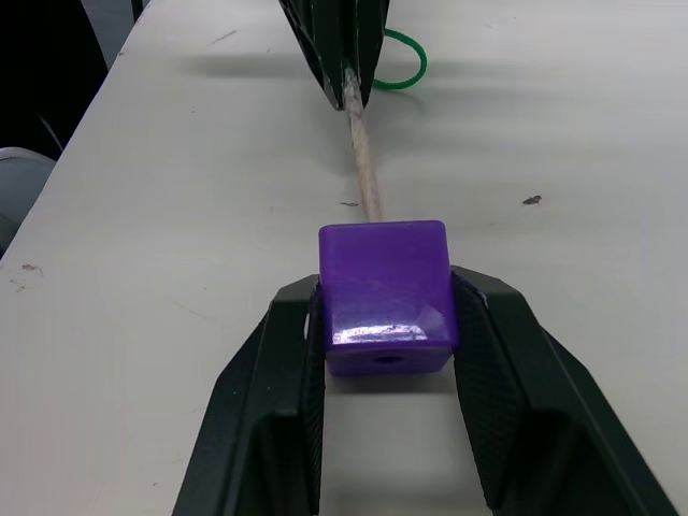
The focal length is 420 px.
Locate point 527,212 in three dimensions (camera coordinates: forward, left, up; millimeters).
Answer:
(128, -56, 13)

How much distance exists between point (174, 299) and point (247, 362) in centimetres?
5.4

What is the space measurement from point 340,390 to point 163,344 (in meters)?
0.046

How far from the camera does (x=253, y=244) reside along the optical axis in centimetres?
12.2

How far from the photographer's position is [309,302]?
0.253ft

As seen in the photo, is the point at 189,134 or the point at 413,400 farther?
the point at 189,134

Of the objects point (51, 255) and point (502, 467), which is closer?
point (502, 467)

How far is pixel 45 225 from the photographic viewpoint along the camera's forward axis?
0.127 m

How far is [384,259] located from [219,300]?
0.048 meters

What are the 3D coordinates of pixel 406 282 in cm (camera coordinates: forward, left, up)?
(8.8, -1.3, -0.6)

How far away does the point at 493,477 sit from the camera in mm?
69

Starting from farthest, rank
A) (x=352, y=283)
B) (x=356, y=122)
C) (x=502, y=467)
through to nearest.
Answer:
1. (x=356, y=122)
2. (x=352, y=283)
3. (x=502, y=467)

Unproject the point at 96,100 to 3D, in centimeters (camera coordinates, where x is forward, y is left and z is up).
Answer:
(16.2, 9.6, 6.0)

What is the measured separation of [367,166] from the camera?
0.385 feet

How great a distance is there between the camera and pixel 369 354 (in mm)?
85

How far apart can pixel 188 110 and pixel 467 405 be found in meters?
0.139

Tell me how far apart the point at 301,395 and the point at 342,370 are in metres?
0.035

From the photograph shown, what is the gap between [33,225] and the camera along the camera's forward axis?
5.01 inches

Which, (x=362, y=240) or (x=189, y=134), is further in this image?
(x=189, y=134)

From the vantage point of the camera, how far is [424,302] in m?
0.086

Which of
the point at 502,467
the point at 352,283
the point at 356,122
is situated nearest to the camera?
the point at 502,467

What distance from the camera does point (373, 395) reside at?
0.327 feet

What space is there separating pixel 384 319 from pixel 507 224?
6.2 cm
